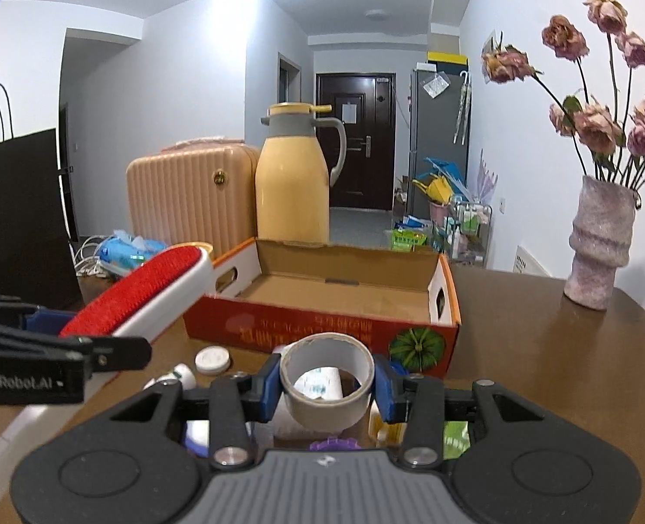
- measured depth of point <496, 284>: 55.4 centimetres
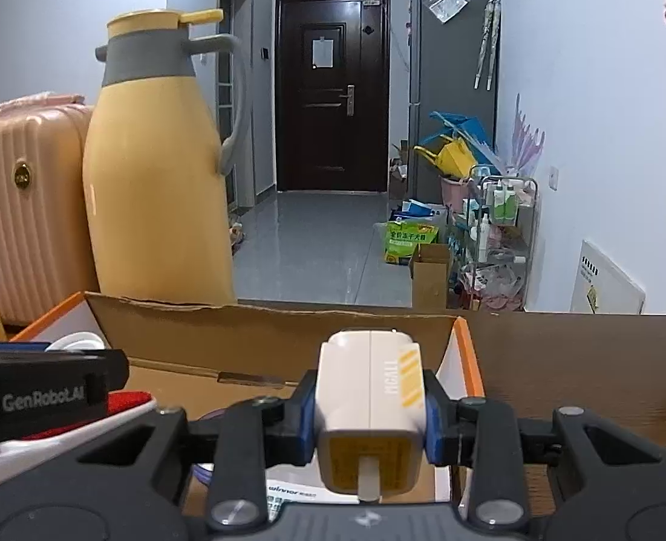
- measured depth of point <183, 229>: 37.3 centimetres
